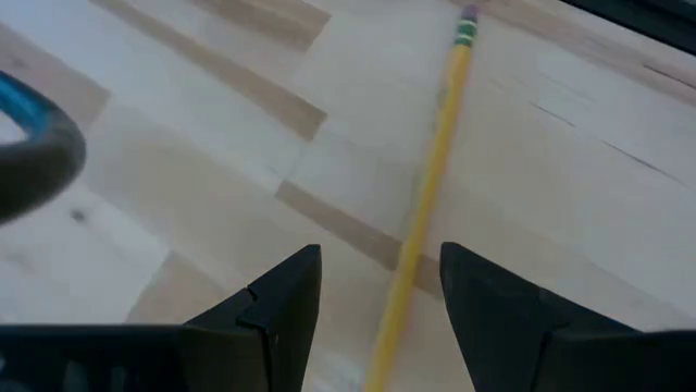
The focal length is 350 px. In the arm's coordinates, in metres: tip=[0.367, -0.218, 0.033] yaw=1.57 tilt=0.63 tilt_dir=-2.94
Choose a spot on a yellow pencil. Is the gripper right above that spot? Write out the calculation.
Yellow pencil: pixel (458, 64)
Going straight down, the gripper lands at: (388, 269)
Gap right in the image ≈ 0.035 m
Gap up in the image ≈ 0.091 m
Image right, in the arm's axes = (cos(yaw), sin(yaw)) = (cos(1.57), sin(1.57)) = (0.001, 1.000)
Image up, in the arm's axes = (-sin(yaw), cos(yaw)) = (-1.000, 0.001)
Move = gap right × image right + gap up × image up = 0.035 × (0.001, 1.000) + 0.091 × (-1.000, 0.001) = (-0.091, 0.035) m
New position = tip + move = (0.367, -0.218) + (-0.091, 0.035) = (0.276, -0.183) m
Length of the move = √((-0.091)² + 0.035²) = 0.097 m
Lined up (within 0.02 m)? 0.097 ≥ 0.02, so no
